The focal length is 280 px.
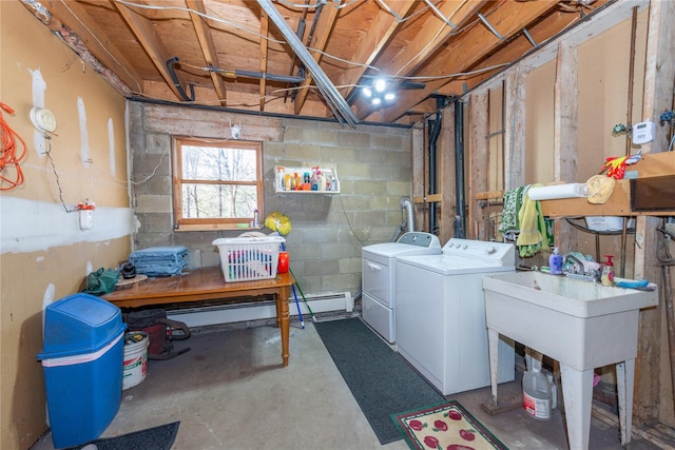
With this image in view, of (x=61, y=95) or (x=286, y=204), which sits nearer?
(x=61, y=95)

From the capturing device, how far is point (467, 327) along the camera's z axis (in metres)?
1.97

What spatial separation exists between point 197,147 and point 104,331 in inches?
80.8

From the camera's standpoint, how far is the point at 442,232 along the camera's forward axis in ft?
10.3

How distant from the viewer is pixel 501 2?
1863mm

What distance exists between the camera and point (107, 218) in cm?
236

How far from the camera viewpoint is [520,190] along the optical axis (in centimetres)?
209

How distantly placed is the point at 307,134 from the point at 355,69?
109 cm

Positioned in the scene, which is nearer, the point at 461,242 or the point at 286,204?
the point at 461,242

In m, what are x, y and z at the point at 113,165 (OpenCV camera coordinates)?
(-1.97, -0.52, 2.50)

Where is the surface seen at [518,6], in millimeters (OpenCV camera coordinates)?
(1132, -1366, 1773)

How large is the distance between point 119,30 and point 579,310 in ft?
11.1

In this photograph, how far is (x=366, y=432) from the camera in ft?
5.41

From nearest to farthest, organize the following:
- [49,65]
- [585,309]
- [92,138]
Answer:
[585,309] < [49,65] < [92,138]

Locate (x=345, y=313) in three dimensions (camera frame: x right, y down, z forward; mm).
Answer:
(98, 1094, 3500)

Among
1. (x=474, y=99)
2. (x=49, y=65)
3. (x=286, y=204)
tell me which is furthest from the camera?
(x=286, y=204)

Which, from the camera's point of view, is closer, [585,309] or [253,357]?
[585,309]

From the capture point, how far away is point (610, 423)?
1659 millimetres

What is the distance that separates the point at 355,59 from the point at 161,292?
233 centimetres

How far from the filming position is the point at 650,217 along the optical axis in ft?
4.94

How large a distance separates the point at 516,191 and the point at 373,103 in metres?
1.43

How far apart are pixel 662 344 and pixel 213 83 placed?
12.5ft

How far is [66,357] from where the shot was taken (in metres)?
1.52
